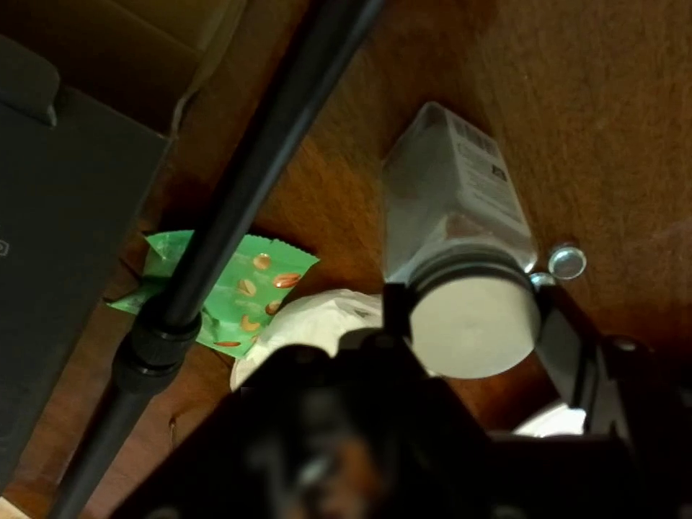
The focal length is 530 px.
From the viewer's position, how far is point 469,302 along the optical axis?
15.3cm

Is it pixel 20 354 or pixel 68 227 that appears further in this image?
pixel 20 354

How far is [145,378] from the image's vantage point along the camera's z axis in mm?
277

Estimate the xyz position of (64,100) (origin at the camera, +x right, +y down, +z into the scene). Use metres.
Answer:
(-0.082, -0.047, 0.161)

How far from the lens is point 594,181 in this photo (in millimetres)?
249

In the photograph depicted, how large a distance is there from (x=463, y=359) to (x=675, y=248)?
18.3 centimetres

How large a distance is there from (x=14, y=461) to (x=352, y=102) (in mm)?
271

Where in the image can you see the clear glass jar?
[456,194]

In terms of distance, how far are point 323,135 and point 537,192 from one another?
0.107 meters

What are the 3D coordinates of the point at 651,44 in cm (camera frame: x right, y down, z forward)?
(12.2, -8.6, 20.7)

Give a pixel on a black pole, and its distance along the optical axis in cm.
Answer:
(255, 174), 19.3 cm

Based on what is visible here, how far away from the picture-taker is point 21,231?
7.63 inches

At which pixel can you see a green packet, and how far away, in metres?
(247, 289), 0.285 metres

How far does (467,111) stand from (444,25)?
0.038 meters

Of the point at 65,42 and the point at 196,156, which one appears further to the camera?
the point at 196,156

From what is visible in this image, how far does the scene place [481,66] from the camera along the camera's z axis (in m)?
0.216

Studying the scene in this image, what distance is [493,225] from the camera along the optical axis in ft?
0.547

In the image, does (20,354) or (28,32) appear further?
(20,354)

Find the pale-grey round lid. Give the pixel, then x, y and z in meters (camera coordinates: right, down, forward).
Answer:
[474, 331], at (0.039, 0.022, 0.158)

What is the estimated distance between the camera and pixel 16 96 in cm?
15.3

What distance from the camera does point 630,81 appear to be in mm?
217
